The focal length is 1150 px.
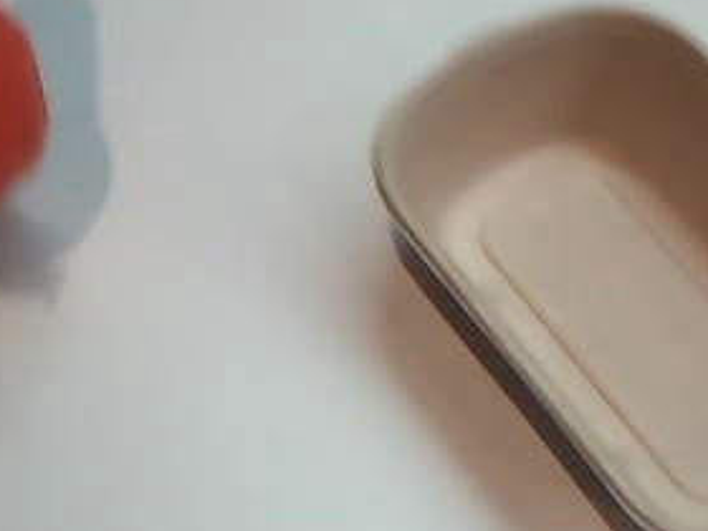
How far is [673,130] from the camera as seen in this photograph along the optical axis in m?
0.375

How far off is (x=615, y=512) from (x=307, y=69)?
0.654 feet

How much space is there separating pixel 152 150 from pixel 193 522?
0.462ft

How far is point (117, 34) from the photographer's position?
1.474 ft

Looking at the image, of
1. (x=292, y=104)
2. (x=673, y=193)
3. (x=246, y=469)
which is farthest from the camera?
(x=292, y=104)

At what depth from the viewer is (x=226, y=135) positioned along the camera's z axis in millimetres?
420

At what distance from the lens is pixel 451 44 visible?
433 millimetres

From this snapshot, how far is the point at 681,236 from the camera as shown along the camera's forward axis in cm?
37.7

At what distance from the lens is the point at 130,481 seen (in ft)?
1.157

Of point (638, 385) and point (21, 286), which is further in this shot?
point (21, 286)

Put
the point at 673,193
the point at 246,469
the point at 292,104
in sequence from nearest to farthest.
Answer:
the point at 246,469, the point at 673,193, the point at 292,104

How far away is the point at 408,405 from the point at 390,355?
0.019m

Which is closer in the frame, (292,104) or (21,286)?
(21,286)

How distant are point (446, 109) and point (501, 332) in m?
0.086

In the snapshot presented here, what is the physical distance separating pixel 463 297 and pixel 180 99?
0.156 metres

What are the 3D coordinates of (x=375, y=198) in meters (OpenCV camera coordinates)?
(0.008, -0.023, 0.400)

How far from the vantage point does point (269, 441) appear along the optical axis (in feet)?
1.167

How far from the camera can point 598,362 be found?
0.357 metres

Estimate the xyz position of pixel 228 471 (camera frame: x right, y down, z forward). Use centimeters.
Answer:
(-3.8, 6.3, 35.1)

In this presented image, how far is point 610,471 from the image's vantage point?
11.32 inches

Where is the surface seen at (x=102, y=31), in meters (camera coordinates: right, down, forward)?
(-0.093, -0.086, 0.451)

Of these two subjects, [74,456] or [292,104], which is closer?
[74,456]

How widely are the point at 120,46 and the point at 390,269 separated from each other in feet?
0.464
